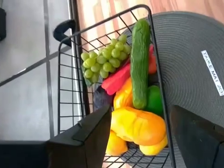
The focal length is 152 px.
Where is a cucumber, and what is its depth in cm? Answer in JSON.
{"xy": [140, 61], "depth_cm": 27.2}
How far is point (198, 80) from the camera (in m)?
0.307
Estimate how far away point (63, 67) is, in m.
1.763
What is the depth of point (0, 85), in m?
2.450
